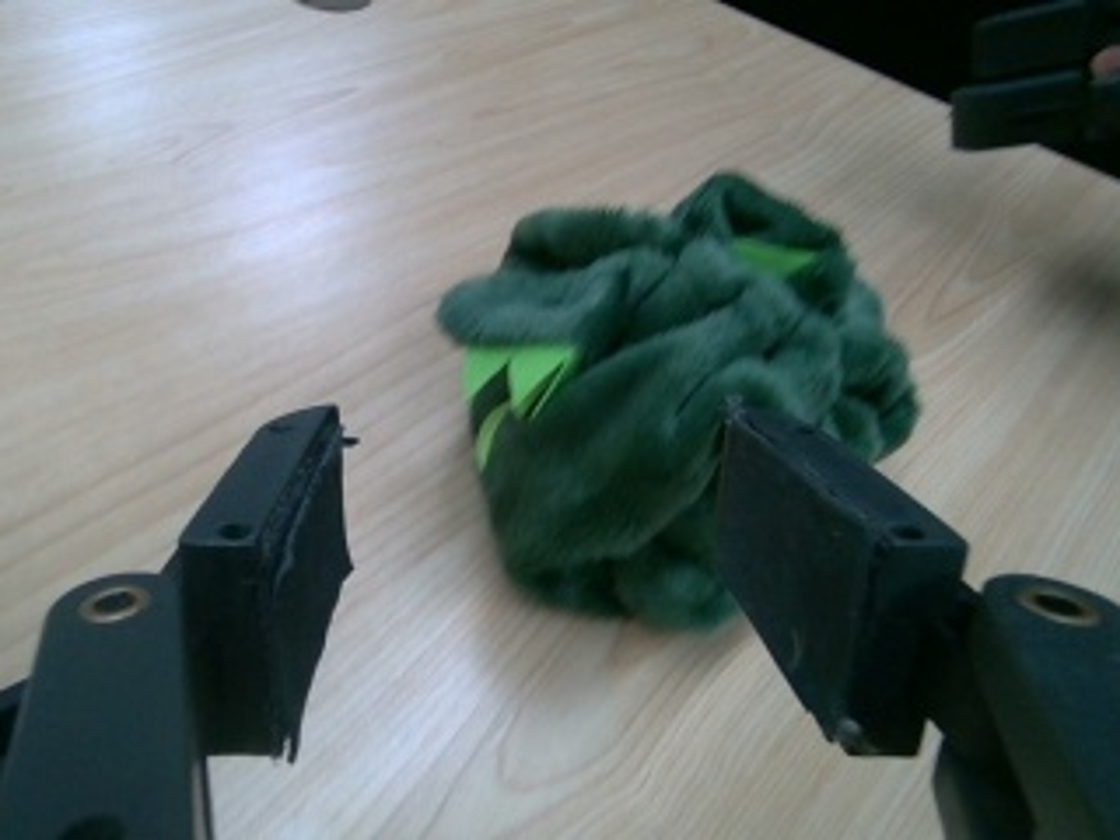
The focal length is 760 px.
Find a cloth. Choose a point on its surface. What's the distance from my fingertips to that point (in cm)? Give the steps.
Where the fingertips would meet: pixel (516, 470), depth ≈ 11.4 cm
Cloth: pixel (687, 411), depth ≈ 16.1 cm
Ahead = object depth − fingertip depth = 16.1 − 11.4 = 4.7 cm
Right of the fingertips ≈ 4.0 cm
Down from the fingertips ≈ -0.9 cm
Straight-line distance = √(ahead² + right² + down²) = √(4.7² + 4.0² + (-0.9)²) = 6.2 cm
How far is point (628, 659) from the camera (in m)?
0.198
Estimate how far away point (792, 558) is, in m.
0.083
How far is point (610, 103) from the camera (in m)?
0.408
